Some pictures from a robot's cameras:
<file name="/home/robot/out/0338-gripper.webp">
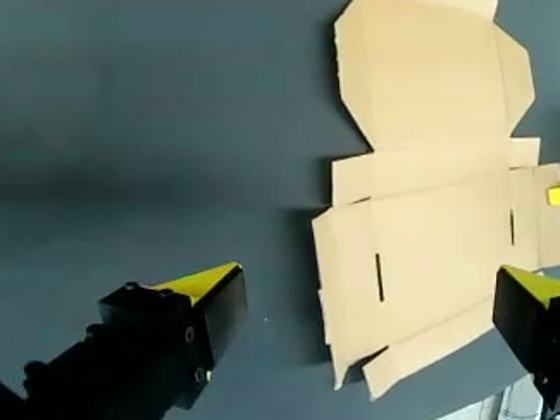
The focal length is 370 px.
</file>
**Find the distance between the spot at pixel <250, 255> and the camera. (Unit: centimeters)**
26.0

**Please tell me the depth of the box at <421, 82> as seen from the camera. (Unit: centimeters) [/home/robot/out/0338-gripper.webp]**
29.0

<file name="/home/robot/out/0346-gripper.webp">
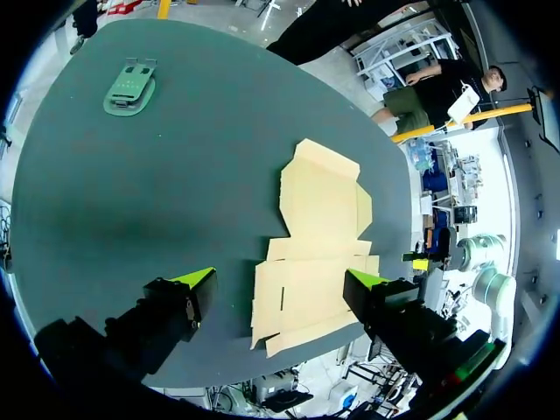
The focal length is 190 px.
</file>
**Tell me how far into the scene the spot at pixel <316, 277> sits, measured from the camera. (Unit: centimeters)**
32.3

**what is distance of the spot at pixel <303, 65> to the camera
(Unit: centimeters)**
150.2

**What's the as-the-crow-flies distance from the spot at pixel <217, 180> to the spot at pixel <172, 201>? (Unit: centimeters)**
6.8

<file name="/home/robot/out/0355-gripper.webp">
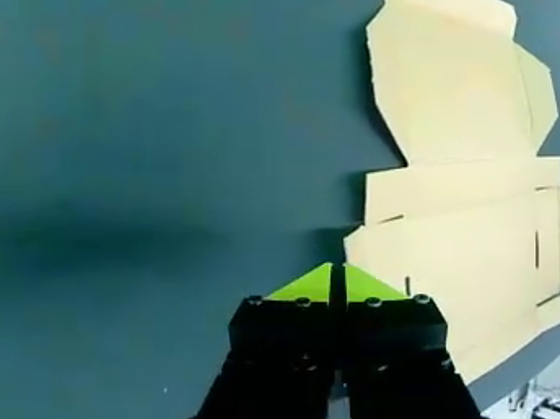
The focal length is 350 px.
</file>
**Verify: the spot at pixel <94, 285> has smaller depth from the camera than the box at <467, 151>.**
yes

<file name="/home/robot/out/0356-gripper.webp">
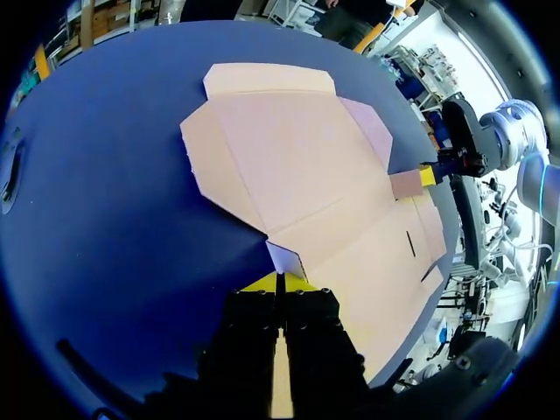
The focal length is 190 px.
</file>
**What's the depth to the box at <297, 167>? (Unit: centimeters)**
16.1

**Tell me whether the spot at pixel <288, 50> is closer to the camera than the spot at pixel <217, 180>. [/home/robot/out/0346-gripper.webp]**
no

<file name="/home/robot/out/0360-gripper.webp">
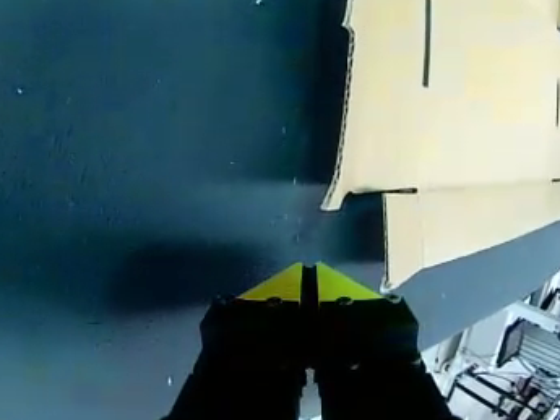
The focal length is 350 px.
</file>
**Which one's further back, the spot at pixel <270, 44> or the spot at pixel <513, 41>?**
spot at pixel <513, 41>

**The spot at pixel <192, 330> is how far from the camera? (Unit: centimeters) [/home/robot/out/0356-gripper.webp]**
9.3

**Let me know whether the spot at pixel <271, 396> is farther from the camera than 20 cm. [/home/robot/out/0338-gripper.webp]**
yes

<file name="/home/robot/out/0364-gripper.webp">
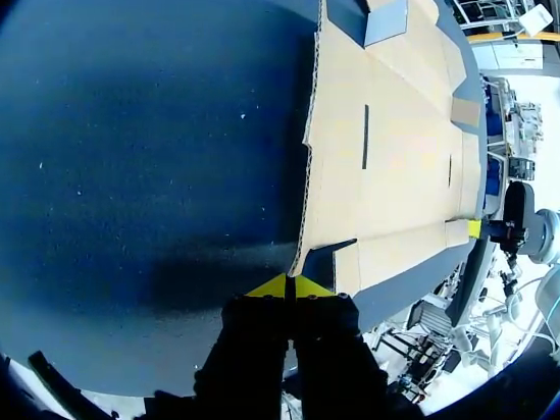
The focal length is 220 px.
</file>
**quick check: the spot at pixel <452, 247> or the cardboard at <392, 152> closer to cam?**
cardboard at <392, 152>

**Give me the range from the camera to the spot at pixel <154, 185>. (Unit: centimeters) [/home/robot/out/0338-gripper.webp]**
23.2

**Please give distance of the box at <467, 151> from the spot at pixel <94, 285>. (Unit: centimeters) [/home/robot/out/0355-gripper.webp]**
29.7

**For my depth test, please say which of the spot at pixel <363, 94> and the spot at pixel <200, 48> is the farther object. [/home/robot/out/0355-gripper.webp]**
spot at pixel <363, 94>

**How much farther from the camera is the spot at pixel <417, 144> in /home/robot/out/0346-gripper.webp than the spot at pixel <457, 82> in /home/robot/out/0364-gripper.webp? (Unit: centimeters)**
261.8

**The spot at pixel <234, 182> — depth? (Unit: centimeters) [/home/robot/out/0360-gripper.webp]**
11.2

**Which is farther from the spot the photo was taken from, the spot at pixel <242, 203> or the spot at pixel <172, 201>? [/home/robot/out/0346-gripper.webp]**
spot at pixel <242, 203>

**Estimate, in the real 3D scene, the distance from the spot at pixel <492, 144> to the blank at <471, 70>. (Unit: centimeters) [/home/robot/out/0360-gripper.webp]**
4.9

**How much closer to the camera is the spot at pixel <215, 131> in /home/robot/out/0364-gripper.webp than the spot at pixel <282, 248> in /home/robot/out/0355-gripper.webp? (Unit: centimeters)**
13.1

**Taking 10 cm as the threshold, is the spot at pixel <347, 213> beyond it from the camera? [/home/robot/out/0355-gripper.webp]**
yes

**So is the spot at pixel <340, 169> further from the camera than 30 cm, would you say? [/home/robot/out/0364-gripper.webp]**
no

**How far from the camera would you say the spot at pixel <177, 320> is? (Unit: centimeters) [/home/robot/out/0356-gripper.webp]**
9.2

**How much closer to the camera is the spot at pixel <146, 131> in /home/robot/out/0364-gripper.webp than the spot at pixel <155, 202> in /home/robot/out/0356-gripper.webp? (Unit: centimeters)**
3.6

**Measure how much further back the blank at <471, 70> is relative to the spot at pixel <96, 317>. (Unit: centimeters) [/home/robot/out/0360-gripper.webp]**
4.4

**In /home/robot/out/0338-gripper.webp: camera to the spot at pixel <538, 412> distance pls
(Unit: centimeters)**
131.0

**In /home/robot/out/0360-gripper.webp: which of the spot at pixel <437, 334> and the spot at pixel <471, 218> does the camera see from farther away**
spot at pixel <437, 334>

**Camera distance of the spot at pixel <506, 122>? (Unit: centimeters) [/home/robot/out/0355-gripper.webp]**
27.7

